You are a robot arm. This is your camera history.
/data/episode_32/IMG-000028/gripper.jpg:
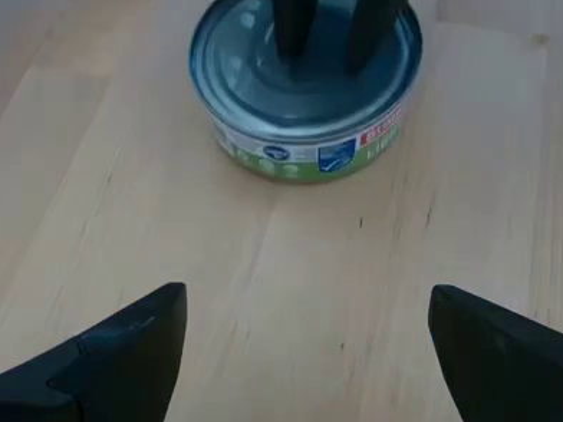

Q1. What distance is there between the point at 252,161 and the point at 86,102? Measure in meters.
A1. Around 0.091 m, point to point.

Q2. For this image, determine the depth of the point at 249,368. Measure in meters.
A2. It's roughly 0.156 m from the lens.

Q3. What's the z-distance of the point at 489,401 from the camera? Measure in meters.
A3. The camera is 0.078 m from the point at 489,401.

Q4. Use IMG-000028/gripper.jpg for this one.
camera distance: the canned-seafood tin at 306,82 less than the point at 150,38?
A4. Yes.

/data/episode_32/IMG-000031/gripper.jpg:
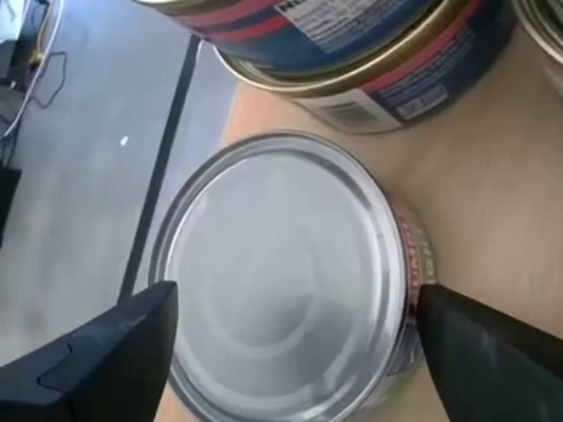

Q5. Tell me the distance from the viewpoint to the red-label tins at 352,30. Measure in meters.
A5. That's 0.101 m.

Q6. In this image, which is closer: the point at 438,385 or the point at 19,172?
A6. The point at 438,385 is closest.

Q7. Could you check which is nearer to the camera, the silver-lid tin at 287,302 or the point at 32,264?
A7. The silver-lid tin at 287,302 is closest.

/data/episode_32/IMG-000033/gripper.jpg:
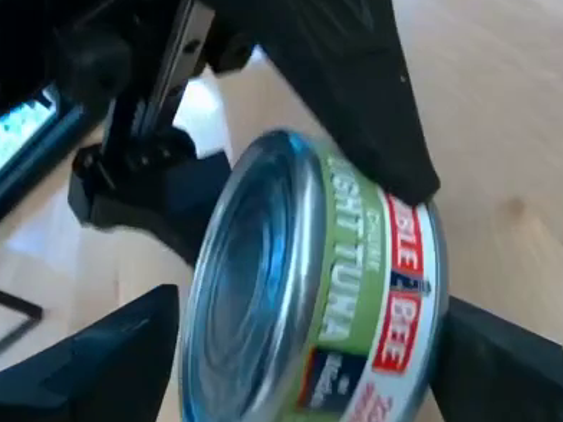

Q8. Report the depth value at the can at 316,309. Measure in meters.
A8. 0.084 m.

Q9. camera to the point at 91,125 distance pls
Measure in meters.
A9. It's 0.438 m away.

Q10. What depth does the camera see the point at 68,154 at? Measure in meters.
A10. 0.444 m or so.

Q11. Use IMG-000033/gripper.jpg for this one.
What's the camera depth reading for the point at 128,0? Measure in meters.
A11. The depth is 0.134 m.

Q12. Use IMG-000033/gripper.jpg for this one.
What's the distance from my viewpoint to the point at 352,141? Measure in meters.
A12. 0.098 m.

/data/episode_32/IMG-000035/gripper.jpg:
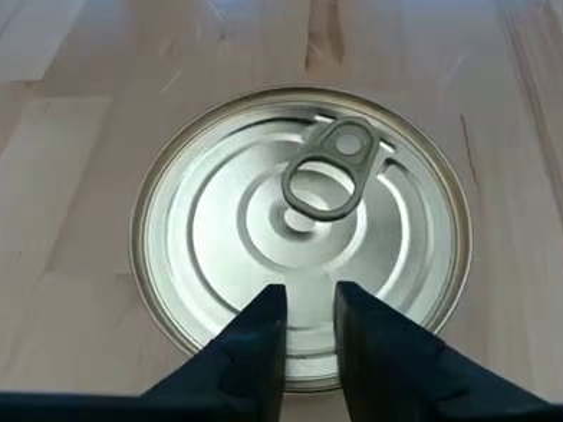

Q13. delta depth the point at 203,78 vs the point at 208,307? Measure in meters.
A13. Around 0.094 m, I think.

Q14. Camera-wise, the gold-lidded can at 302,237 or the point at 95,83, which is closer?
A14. The gold-lidded can at 302,237 is the nearer one.

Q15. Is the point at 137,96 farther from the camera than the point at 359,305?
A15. Yes.

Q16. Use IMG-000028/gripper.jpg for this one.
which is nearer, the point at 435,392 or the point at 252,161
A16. Looks like the point at 435,392.

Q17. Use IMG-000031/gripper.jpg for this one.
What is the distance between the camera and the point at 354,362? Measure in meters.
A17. Maybe 0.102 m.

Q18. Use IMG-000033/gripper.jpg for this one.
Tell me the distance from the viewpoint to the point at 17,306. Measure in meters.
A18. I'd estimate 0.293 m.

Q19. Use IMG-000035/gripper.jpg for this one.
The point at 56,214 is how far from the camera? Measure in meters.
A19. Maybe 0.162 m.

